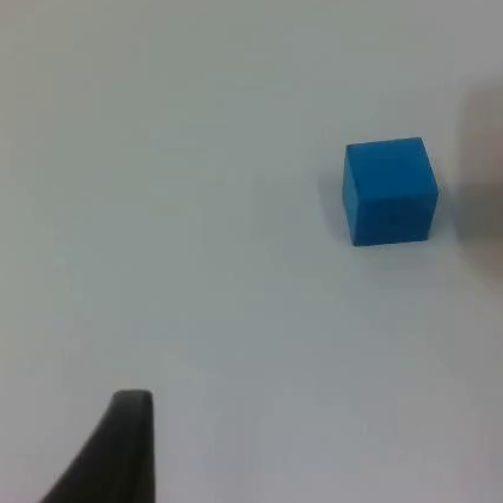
The true width of the blue cube at (390, 183) is 6.3cm.
